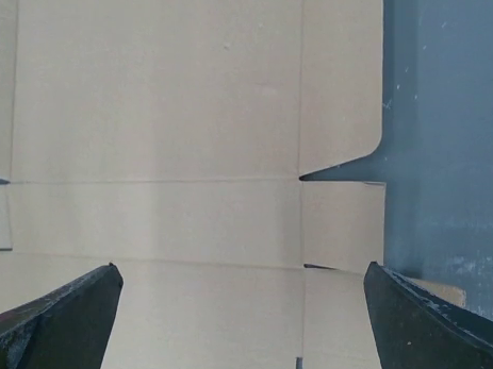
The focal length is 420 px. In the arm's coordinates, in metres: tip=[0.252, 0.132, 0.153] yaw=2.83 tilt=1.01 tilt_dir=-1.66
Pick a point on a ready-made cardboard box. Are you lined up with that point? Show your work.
Ready-made cardboard box: pixel (151, 100)
Where the gripper would land, going straight down: (313, 267)
Offset right in the image ~ -0.124 m
Offset up in the image ~ 0.129 m
Image right, in the arm's axes = (cos(yaw), sin(yaw)) = (cos(2.83), sin(2.83)) = (-0.952, 0.307)
Image up, in the arm's axes = (-sin(yaw), cos(yaw)) = (-0.307, -0.952)
Move = offset right * image right + offset up * image up = -0.124 * (-0.952, 0.307) + 0.129 * (-0.307, -0.952) = (0.078, -0.161) m
New position = tip + move = (0.252, 0.132) + (0.078, -0.161) = (0.330, -0.029) m
Distance to move = sqrt(0.078**2 + (-0.161)**2) = 0.179 m
Lined up (within 0.02 m)? 0.179 >= 0.02, so no
